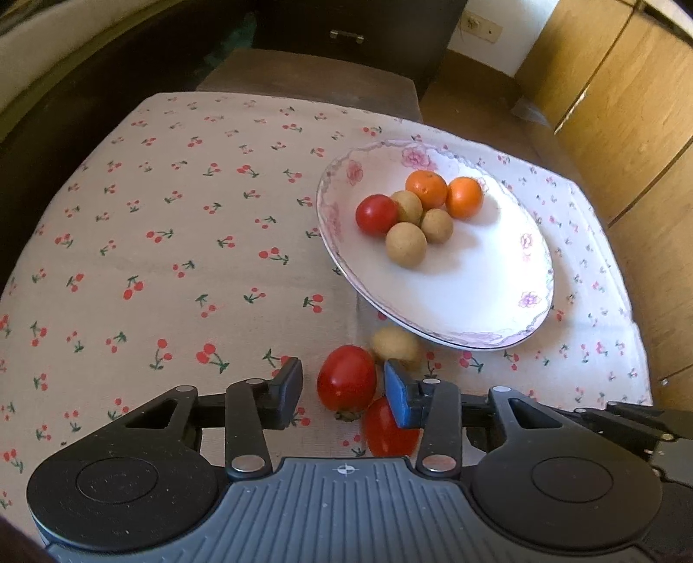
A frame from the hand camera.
will need to grip the red cherry tomato at x=376, y=214, how wide is it -> 2.5 cm.
Distance, the red cherry tomato at x=376, y=214 to the flowered plate at x=482, y=290? -> 9.4 cm.
